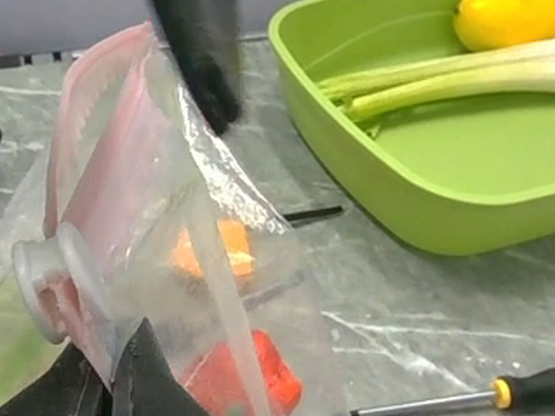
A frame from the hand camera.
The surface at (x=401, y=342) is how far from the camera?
51 cm

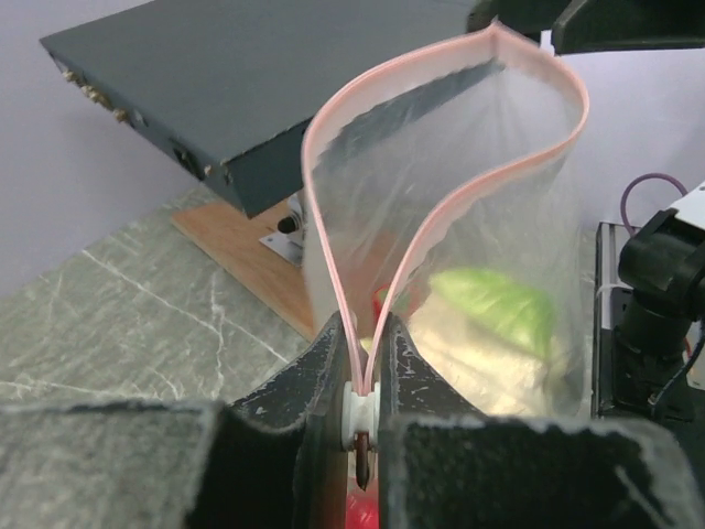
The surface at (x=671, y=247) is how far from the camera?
40 cm

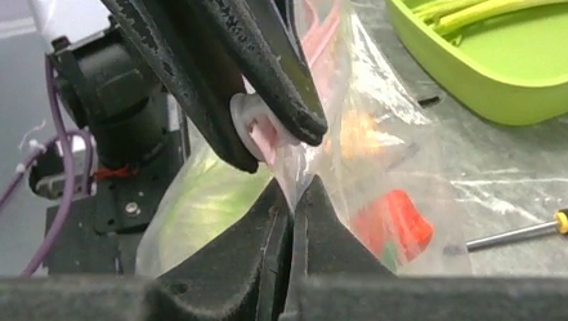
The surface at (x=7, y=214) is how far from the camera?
53 cm

